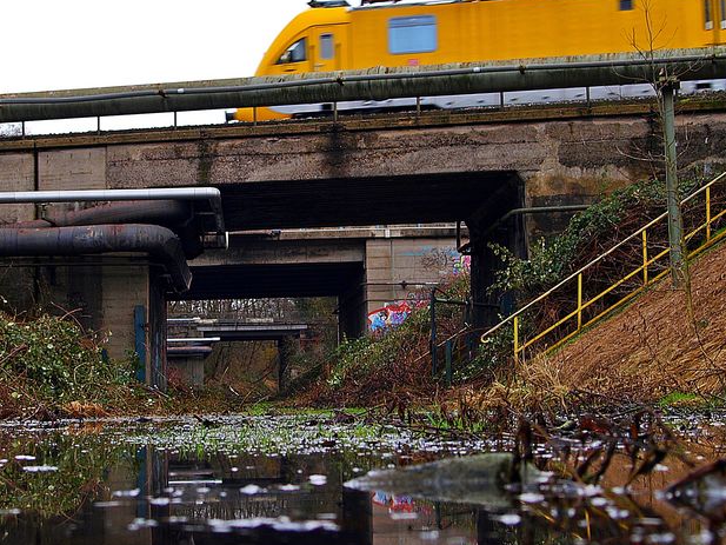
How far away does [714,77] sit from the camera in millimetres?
19962

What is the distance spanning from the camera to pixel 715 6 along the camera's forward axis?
23.4 m

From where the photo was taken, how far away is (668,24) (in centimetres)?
2339

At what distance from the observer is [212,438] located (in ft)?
25.8

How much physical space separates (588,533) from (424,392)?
15.5 meters

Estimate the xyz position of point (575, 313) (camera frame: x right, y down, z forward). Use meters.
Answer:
(3.14, 0.60, 17.76)

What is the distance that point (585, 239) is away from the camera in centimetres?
1921

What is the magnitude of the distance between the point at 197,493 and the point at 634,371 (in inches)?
381

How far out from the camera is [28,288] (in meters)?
21.6

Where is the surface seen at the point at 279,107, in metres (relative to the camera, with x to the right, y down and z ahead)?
(-1.62, -3.20, 22.75)

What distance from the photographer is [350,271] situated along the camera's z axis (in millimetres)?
37075

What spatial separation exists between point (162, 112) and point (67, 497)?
1674 centimetres

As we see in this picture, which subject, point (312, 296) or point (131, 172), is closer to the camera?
point (131, 172)

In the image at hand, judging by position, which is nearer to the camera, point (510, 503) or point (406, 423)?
point (510, 503)

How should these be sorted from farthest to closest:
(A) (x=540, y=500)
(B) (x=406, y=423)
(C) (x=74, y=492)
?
(B) (x=406, y=423) → (C) (x=74, y=492) → (A) (x=540, y=500)

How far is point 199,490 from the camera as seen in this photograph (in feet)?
14.2

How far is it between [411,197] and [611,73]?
5554 millimetres

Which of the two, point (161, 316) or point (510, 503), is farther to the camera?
point (161, 316)

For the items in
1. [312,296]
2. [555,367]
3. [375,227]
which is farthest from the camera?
[312,296]

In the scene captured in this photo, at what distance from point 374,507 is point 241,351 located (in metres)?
69.5

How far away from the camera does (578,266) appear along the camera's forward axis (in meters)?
19.2

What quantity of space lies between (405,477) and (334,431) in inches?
170

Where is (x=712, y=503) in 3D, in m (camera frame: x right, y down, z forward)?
(0.98, 0.65, 3.45)
